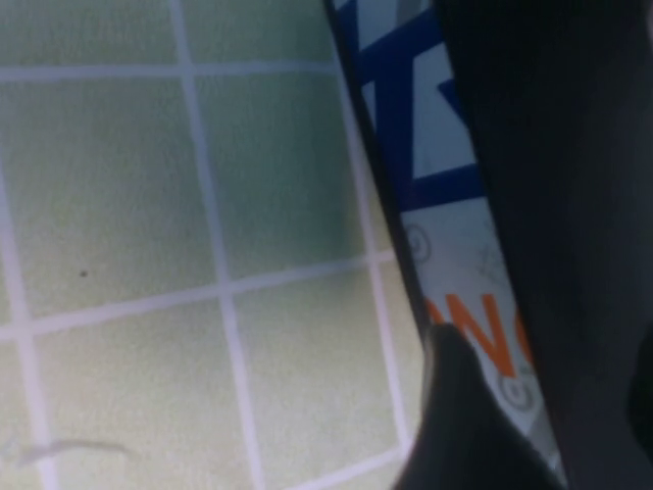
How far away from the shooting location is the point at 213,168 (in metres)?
0.14

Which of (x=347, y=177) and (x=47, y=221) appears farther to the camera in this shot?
(x=347, y=177)

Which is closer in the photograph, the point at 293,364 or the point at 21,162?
the point at 21,162

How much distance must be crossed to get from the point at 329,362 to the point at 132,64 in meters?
0.08

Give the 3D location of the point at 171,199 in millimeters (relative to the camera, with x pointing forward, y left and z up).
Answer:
(133, 33, 13)

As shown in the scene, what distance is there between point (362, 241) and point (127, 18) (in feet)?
0.24

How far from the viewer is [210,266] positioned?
0.14m

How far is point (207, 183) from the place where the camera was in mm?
137

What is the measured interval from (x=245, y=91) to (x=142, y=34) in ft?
0.08

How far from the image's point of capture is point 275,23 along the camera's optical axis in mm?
149

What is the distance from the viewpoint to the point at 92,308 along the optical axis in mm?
124

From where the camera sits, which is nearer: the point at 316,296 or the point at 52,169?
the point at 52,169

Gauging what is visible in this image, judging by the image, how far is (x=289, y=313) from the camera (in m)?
0.14

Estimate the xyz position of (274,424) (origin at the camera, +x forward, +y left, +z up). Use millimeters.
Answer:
(140, 11, -37)

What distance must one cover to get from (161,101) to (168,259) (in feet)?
0.11

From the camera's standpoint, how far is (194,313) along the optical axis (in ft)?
0.44

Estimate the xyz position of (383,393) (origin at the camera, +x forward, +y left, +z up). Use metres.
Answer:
(0.155, -0.015, -0.034)

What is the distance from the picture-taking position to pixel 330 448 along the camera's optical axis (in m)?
0.15

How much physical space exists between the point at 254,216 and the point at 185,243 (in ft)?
0.06

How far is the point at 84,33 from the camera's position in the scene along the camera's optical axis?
128 millimetres

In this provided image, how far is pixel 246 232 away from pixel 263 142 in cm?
2.2
